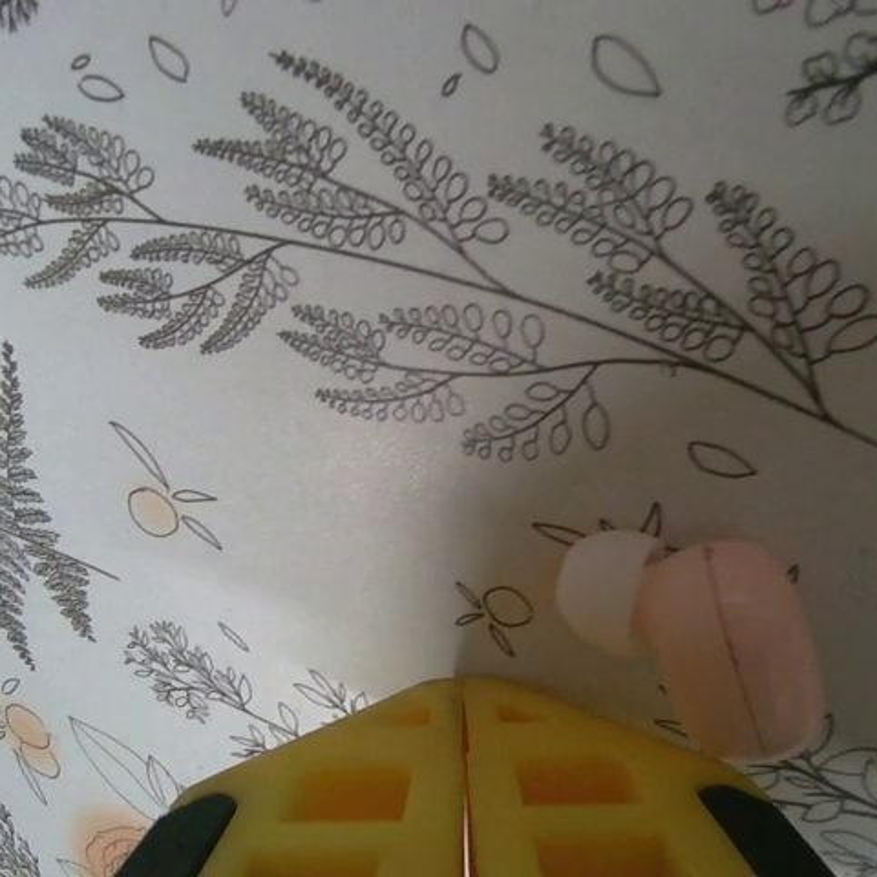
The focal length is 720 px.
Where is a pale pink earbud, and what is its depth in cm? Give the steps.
Location: (717, 611)
Opposite edges: (606, 531), (819, 726)
Span in the image = sqrt((819 - 606)^2 + (726 - 531)^2) = 289 px
Actual span: about 3.0 cm
Distance = focal length * actual span / span in the image = 720 * 3.0 / 289 = 7.5 cm
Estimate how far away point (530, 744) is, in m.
0.072
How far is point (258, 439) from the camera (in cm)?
8.9
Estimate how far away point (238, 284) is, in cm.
8.2
